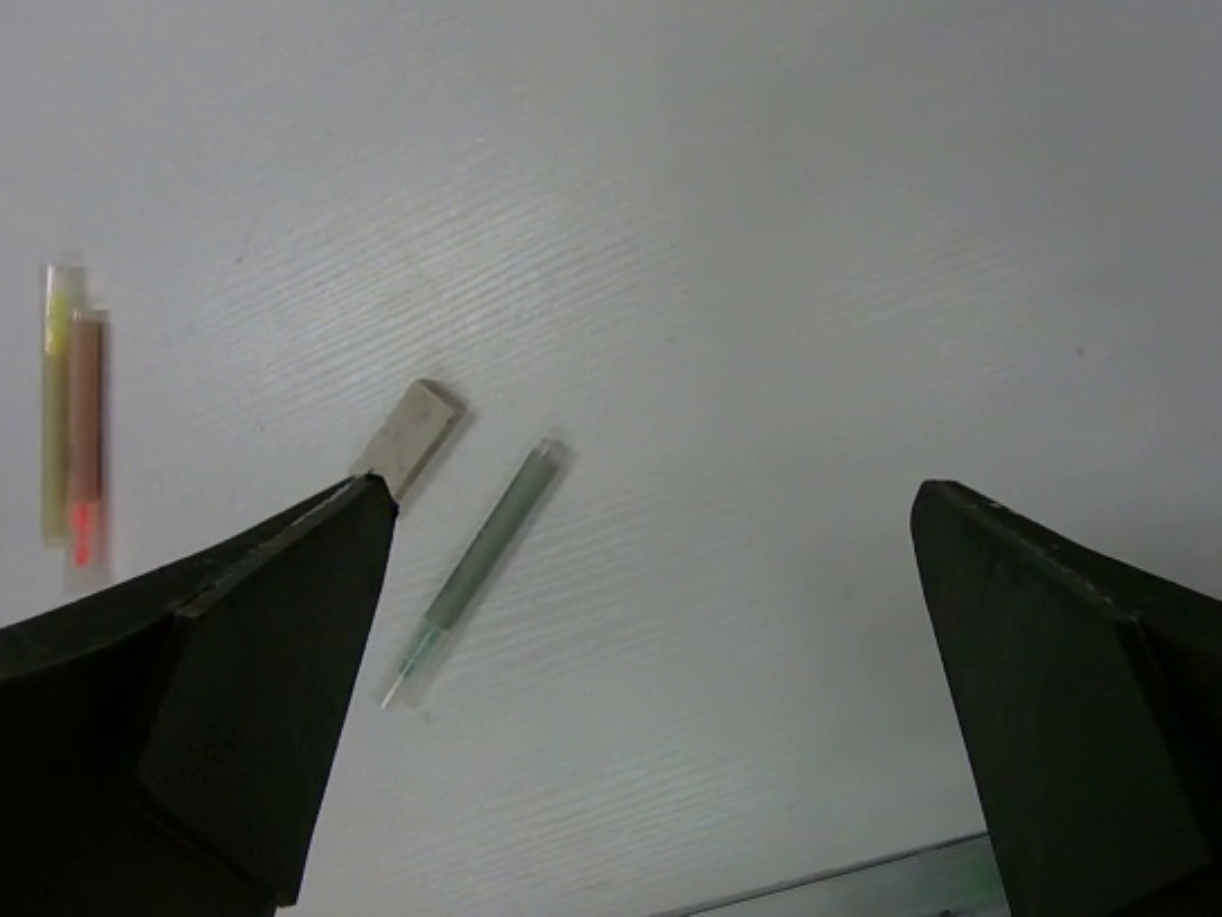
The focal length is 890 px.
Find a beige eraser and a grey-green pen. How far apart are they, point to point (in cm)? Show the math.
Beige eraser: at (425, 416), depth ≈ 32.8 cm
Grey-green pen: at (515, 506), depth ≈ 32.4 cm
Difference across the image ≈ 4.7 cm
Depth difference = 32.8 - 32.4 = 0.4 cm
Distance = sqrt(difference across the image^2 + depth difference^2) = sqrt(4.7^2 + 0.4^2) = 4.7 cm
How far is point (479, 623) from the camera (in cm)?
33.1
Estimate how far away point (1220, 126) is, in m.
0.29
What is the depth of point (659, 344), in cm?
32.0
